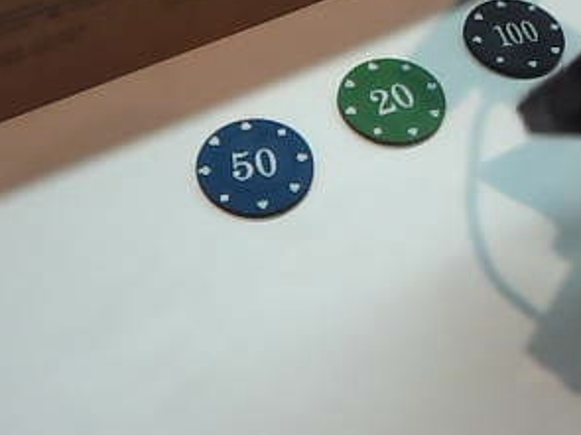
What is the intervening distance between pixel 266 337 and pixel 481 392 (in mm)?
63

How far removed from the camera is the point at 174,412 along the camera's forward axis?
251 millimetres

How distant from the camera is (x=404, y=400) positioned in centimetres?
25.4

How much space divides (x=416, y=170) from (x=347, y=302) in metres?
0.06

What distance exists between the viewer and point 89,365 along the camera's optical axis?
0.26m

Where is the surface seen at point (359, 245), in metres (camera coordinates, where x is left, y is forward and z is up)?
(-0.022, 0.280, -0.009)

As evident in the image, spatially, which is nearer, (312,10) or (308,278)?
(308,278)

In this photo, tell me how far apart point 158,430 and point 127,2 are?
134 mm

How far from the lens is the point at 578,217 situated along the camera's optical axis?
0.946 feet

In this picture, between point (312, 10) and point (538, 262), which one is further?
point (312, 10)

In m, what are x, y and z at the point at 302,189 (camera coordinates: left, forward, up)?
(-0.004, 0.289, 0.009)

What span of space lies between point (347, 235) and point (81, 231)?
81mm

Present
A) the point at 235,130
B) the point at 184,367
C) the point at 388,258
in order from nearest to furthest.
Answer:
the point at 184,367
the point at 388,258
the point at 235,130

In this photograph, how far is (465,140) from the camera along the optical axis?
0.998ft

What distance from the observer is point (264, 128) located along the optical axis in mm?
301

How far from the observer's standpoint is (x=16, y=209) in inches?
11.16

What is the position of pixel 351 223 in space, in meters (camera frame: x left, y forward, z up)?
(-0.019, 0.285, -0.002)

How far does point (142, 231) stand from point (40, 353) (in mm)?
46

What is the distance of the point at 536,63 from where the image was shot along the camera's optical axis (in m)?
0.32

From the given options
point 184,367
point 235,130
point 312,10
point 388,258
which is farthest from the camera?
point 312,10

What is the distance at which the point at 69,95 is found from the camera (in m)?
0.31

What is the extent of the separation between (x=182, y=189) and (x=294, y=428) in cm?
8.5

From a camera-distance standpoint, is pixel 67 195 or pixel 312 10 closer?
pixel 67 195
